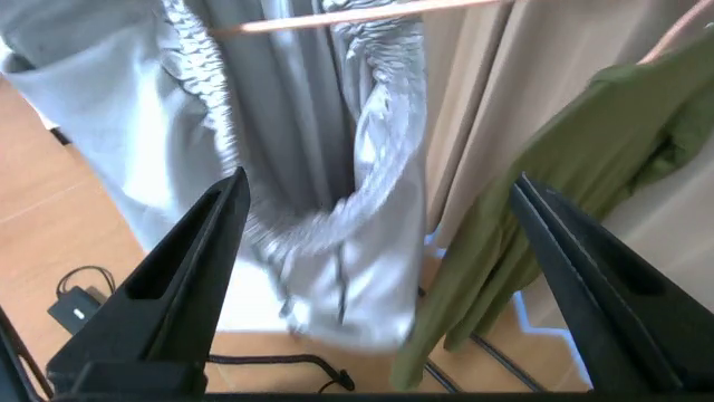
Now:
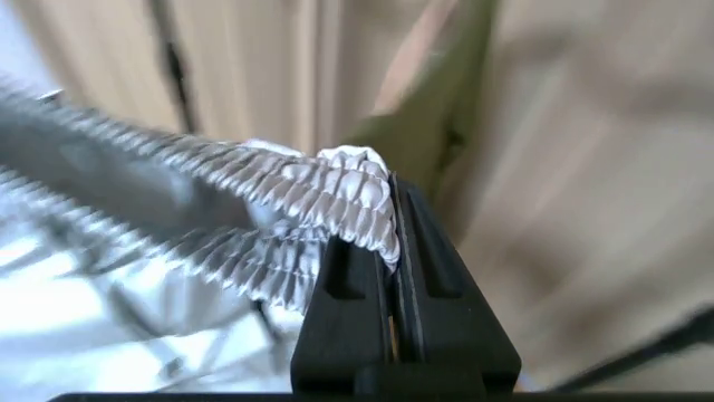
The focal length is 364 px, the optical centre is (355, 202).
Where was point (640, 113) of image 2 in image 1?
out of view
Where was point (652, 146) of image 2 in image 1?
out of view
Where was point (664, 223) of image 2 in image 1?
out of view
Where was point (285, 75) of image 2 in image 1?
[467, 53]
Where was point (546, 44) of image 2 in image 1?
out of view
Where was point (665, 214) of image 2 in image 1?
out of view
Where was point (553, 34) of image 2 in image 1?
out of view
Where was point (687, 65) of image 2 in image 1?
out of view
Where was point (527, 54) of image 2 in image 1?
out of view
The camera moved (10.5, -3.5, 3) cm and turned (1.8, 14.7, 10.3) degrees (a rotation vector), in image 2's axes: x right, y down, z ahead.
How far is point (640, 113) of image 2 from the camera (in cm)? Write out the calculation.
Match in image 1: out of view, so can't triangulate
Depth ≈ 43.9 cm
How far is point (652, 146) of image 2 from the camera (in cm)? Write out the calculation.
Match in image 1: out of view, so can't triangulate
Depth ≈ 46.4 cm
